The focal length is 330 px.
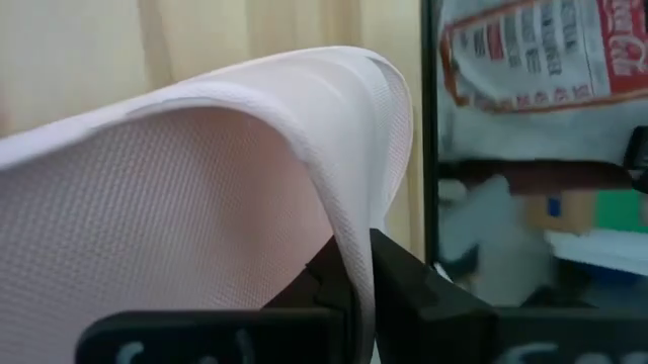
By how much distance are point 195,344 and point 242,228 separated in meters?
0.111

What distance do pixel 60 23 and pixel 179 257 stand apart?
0.308 feet

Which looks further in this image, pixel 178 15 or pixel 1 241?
pixel 178 15

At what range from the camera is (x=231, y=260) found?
14.3 centimetres

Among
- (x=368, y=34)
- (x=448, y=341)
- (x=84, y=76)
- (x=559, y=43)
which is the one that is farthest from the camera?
(x=559, y=43)

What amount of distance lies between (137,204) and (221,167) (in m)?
0.033

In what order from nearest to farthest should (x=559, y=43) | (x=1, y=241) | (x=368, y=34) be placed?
(x=1, y=241)
(x=368, y=34)
(x=559, y=43)

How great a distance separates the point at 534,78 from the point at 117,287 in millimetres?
605

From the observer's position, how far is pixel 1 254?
9.6 cm

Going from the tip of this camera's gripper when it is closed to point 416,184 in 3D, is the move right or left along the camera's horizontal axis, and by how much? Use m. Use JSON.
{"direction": "right", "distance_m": 0.061}

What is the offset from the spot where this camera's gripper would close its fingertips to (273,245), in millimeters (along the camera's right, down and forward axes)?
(-34, 8, 40)

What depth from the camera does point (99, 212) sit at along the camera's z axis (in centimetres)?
11.0

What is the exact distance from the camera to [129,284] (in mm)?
120

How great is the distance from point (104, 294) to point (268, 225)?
0.066 meters

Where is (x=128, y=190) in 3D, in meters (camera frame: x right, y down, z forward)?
(-0.070, 0.002, 0.114)

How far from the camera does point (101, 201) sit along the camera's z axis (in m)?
0.110

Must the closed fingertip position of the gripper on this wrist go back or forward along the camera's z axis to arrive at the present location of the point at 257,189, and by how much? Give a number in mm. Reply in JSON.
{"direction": "forward", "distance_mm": 35}

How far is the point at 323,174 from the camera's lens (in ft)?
0.233

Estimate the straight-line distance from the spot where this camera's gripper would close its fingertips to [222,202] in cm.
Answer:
6.2

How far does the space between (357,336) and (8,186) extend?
10.7 cm

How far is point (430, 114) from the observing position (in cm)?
26.1

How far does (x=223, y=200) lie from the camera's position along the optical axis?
0.452ft

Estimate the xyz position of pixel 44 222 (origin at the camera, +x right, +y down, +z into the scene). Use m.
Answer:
(-0.088, 0.012, 0.101)

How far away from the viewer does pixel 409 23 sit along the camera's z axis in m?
0.242

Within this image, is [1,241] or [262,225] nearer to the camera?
[1,241]

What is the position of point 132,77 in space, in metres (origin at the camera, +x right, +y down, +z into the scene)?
(-0.078, -0.043, 0.129)

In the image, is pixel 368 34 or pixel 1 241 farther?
pixel 368 34
